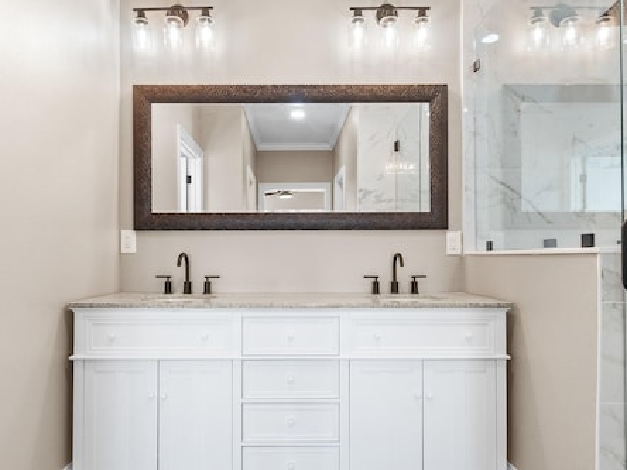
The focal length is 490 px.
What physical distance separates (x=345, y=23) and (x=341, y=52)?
0.16 m

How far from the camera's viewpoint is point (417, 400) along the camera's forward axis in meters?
2.01

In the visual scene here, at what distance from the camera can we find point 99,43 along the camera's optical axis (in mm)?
2316

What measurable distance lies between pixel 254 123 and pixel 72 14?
942mm

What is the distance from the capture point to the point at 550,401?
5.89 feet

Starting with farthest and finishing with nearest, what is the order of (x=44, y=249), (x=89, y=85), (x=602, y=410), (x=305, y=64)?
(x=305, y=64), (x=89, y=85), (x=44, y=249), (x=602, y=410)

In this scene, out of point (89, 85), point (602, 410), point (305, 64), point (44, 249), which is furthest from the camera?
point (305, 64)

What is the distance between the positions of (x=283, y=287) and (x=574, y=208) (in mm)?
1404

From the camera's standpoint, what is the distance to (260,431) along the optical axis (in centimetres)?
198

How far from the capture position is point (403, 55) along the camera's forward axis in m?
2.63

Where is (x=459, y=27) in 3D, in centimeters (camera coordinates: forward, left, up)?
(264, -77, 109)

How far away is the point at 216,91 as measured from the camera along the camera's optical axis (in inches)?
101

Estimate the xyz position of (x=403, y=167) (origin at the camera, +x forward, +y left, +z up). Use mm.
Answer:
(2577, -465, 352)

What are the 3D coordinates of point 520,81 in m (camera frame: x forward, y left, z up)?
(2.07, -0.85, 0.63)

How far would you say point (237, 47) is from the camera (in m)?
2.59

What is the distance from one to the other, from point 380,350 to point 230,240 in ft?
3.28

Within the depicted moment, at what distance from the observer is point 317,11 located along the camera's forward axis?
8.56ft

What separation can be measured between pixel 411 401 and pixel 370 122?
4.63 ft

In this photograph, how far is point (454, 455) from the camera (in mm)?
2014

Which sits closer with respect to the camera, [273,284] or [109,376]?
[109,376]

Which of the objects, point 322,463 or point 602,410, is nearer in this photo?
point 602,410

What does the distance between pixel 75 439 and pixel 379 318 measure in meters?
1.35

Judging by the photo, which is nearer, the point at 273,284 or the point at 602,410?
the point at 602,410
